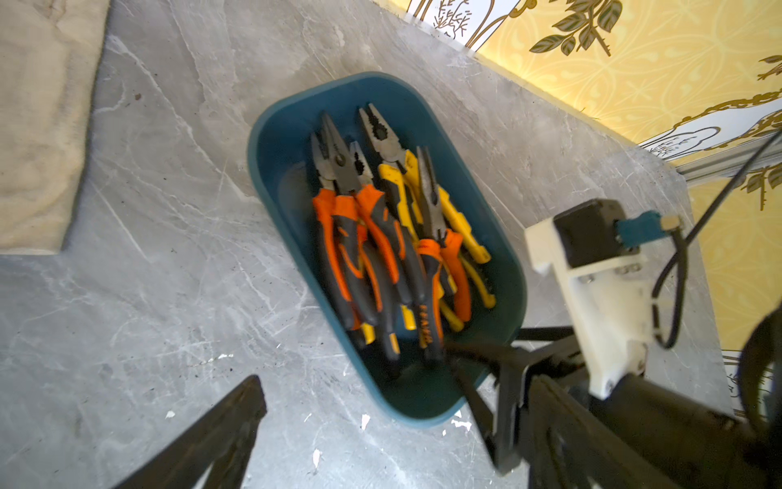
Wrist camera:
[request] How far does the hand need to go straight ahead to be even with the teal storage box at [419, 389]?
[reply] 7.4 cm
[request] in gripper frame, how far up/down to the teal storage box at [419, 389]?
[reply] down: 10.4 cm
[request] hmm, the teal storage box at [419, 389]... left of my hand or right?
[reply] right
